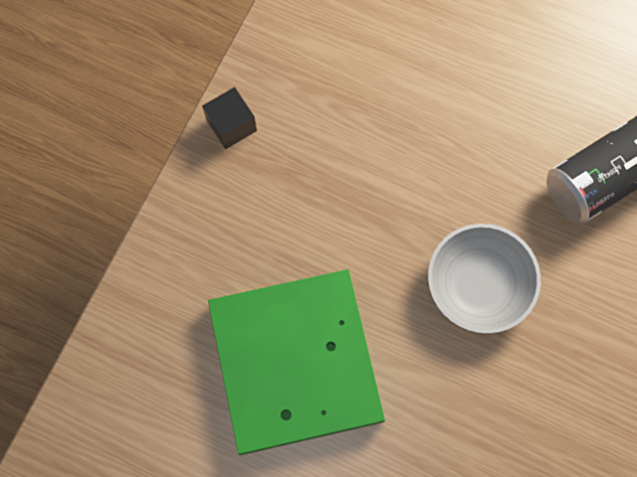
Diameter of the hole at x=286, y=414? 0.4 inches.
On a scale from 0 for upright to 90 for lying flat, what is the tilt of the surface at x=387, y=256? 90°.
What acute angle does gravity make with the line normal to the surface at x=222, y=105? 0°.
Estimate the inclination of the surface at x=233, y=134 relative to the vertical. 1°.
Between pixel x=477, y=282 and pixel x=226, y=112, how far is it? 10.1 inches.
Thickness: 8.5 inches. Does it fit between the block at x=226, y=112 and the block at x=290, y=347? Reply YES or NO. NO.
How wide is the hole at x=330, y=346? 0.3 inches.
